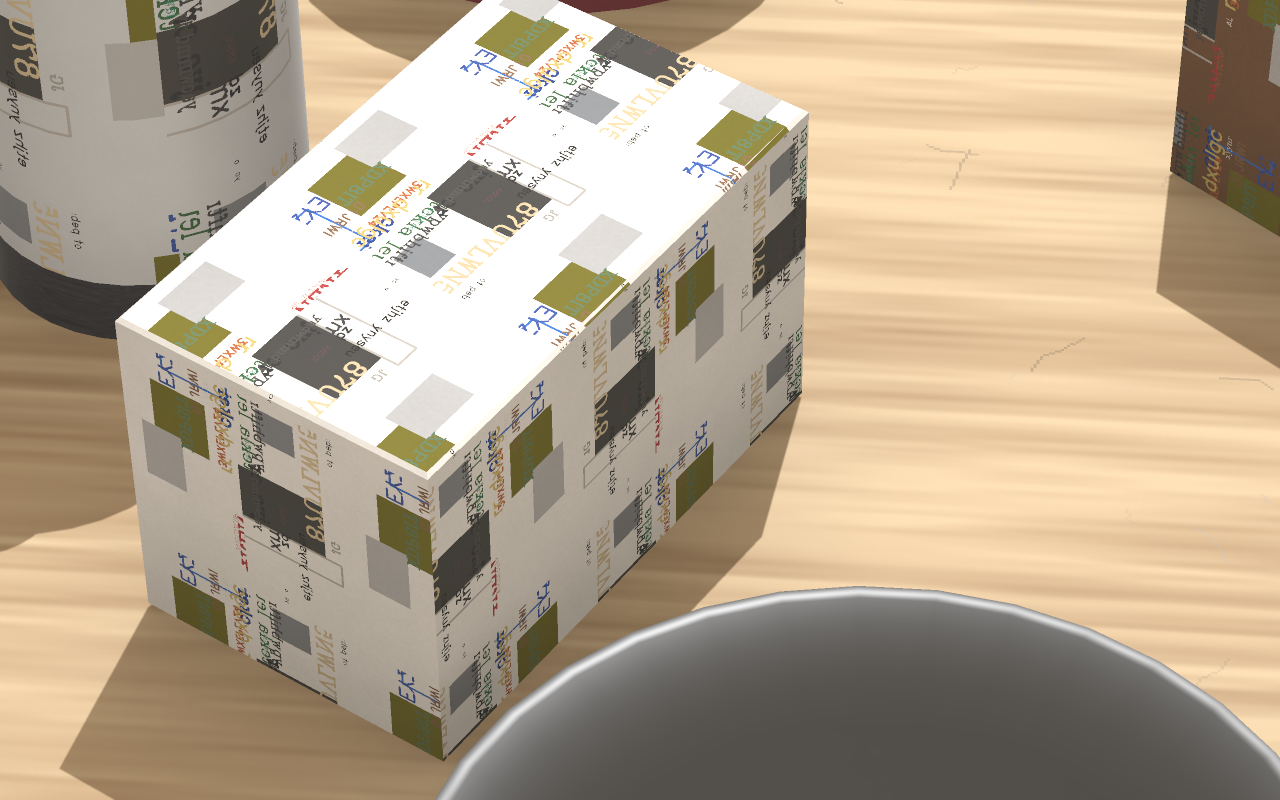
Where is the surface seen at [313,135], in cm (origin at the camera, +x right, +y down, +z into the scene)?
(-6.8, -5.5, 94.5)

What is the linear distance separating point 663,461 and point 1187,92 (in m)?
0.147

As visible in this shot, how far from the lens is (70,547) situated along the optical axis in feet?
2.820

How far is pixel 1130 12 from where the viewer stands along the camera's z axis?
0.972 m

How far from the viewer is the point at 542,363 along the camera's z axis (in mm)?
789

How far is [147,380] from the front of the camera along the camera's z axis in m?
0.803

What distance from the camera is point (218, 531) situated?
32.23 inches

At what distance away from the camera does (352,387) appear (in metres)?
0.784

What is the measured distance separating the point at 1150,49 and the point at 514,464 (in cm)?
23.0

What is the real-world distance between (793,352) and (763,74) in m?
0.101

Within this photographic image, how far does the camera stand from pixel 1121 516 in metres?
0.864

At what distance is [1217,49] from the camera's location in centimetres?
90.3

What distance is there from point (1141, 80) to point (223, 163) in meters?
0.204

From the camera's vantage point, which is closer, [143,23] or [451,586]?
[451,586]

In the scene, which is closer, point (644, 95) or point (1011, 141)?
point (644, 95)

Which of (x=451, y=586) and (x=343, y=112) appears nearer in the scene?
(x=451, y=586)

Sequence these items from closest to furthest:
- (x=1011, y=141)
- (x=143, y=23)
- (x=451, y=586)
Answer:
(x=451, y=586) → (x=143, y=23) → (x=1011, y=141)

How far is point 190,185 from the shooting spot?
2.872ft

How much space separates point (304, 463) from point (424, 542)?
0.086 ft

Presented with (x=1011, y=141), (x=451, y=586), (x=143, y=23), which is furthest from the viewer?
(x=1011, y=141)

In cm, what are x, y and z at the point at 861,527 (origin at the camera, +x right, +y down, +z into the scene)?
(4.2, 2.4, 86.2)

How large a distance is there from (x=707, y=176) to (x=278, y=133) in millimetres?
104

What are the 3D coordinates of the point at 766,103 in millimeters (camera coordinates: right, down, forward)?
(23, -55, 838)
